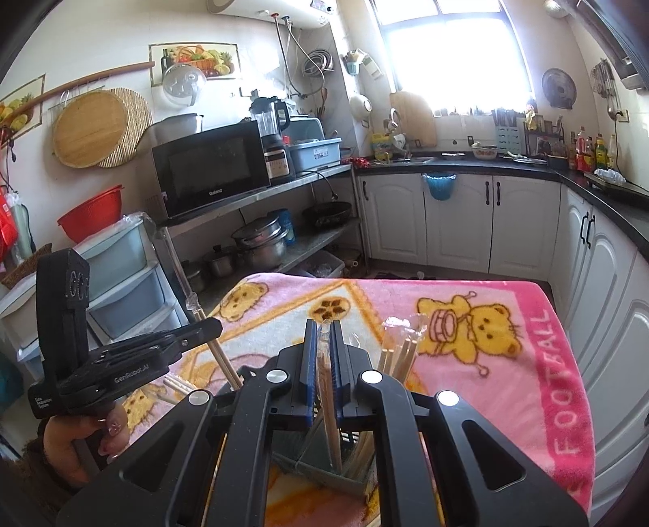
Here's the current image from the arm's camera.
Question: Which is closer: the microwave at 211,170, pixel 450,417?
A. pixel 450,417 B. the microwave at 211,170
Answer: A

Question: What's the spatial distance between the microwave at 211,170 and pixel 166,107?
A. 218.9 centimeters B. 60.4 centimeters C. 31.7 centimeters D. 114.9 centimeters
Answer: B

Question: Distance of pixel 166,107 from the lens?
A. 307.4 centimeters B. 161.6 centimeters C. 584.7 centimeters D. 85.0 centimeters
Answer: D

